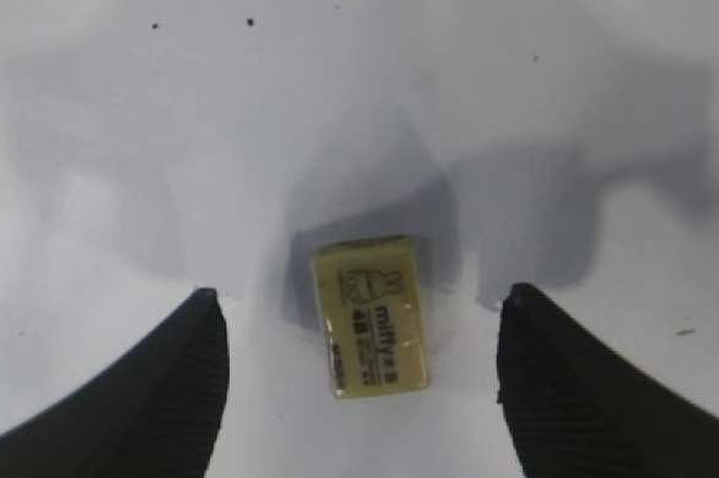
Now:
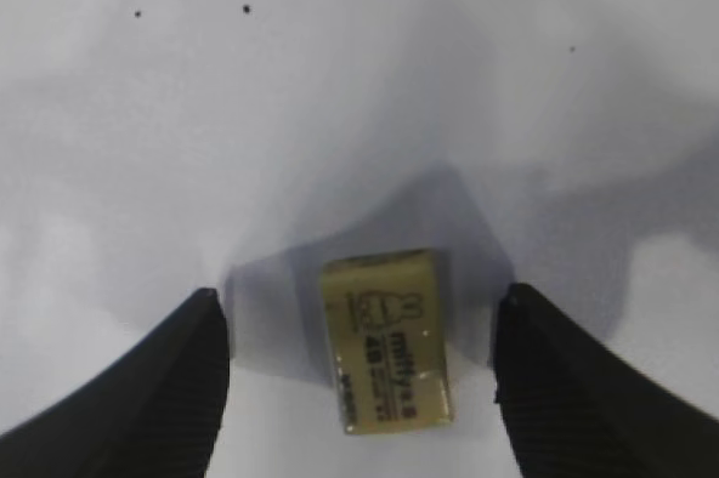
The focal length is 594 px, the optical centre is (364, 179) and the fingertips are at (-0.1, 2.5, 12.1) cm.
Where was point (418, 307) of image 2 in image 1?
[399, 283]
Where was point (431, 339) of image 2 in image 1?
[411, 311]
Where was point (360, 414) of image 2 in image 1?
[347, 379]
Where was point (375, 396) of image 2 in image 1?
[361, 363]
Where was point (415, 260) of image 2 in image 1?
[398, 243]
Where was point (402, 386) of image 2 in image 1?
[385, 354]
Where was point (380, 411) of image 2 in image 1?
[366, 377]
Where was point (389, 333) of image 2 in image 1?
[373, 306]
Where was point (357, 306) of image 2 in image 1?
[346, 283]
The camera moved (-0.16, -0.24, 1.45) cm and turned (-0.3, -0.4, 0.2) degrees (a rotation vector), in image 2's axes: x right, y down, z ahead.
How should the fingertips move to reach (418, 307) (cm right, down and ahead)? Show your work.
Same point in image 1: (399, 283)
Lens distortion: small
Corrected for the turn = (399, 283) rotated by (0.3, 0.4, -0.2) degrees = (403, 280)
Disparity in y = 280 − 307 = -27 px
Pixels from centre = 280 − 179 = 101 px
Depth = (focal length × move down − pixels from centre × move ahead) ÷ disparity = (594 × (-0.24) − 101 × 1.45) ÷ (-27) = (-142.56 − 146.45) ÷ (-27) = -289.01 ÷ (-27) = 10.7 cm
Right of the camera = (x − centre x) × depth ÷ focal length = (418 − 364) × 10.7 ÷ 594 = 1.0 cm
Down from the camera = (y − centre y) × depth ÷ focal length = (307 − 179) × 10.7 ÷ 594 = 2.3 cm
From the fingertips = (right, down, depth) − fingertips = (1.0, 2.3, 10.7) − (-0.1, 2.5, 12.1) = (1.1, -0.2, -1.4) cm
Between the fingers? yes
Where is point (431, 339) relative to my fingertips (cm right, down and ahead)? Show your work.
Same point in image 1: (411, 311)
Lens distortion: small
Corrected for the turn = (411, 311) rotated by (0.3, 0.4, -0.2) degrees = (416, 308)
Disparity in y = 308 − 339 = -31 px
Pixels from centre = 308 − 179 = 129 px
Depth = (focal length × move down − pixels from centre × move ahead) ÷ disparity = (594 × (-0.24) − 129 × 1.45) ÷ (-31) = (-142.56 − 187.05) ÷ (-31) = -329.61 ÷ (-31) = 10.6 cm
Right of the camera = (x − centre x) × depth ÷ focal length = (431 − 364) × 10.6 ÷ 594 = 1.2 cm
Down from the camera = (y − centre y) × depth ÷ focal length = (339 − 179) × 10.6 ÷ 594 = 2.9 cm
From the fingertips = (right, down, depth) − fingertips = (1.2, 2.9, 10.6) − (-0.1, 2.5, 12.1) = (1.3, 0.4, -1.5) cm
Between the fingers? yes
